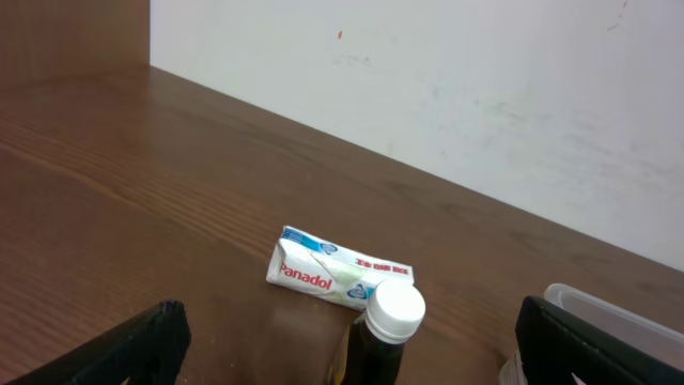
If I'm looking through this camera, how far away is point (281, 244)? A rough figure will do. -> 30 centimetres
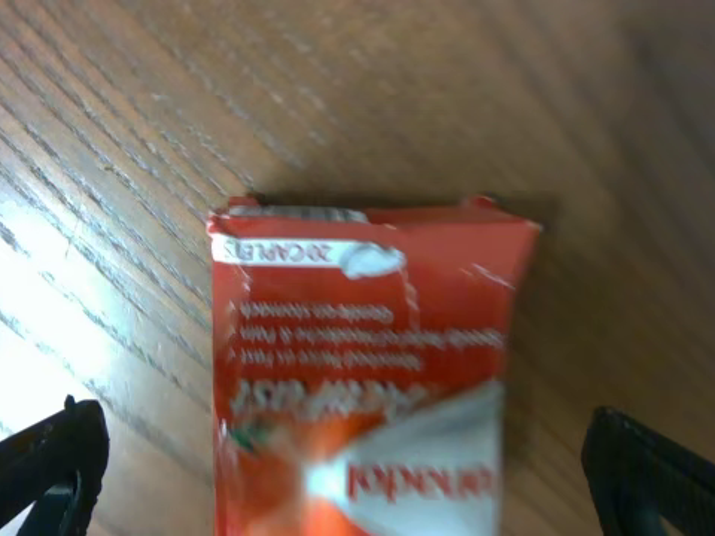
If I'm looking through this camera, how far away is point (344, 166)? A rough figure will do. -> 13 centimetres
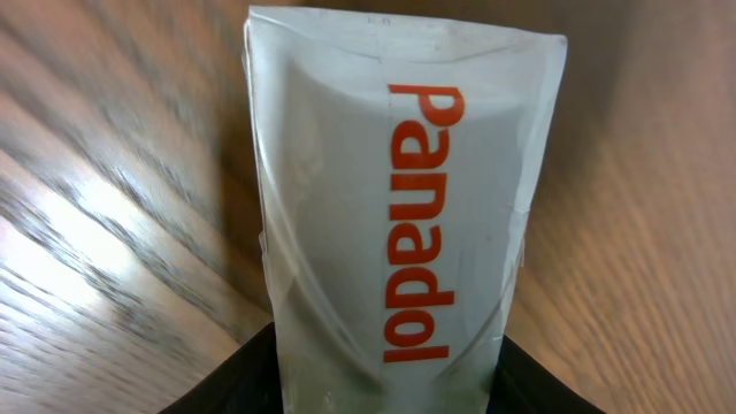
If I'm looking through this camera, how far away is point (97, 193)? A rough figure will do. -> 9 centimetres
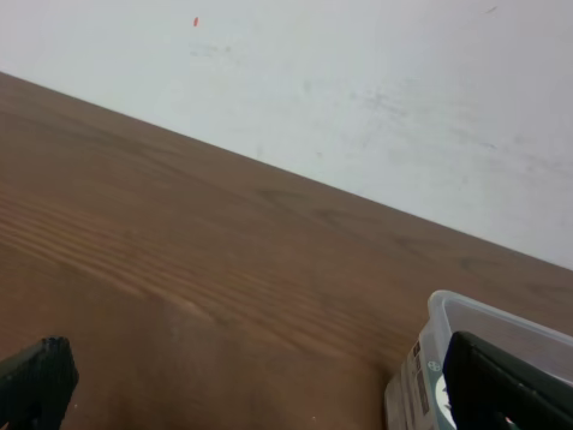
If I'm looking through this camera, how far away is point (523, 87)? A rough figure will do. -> 55 centimetres
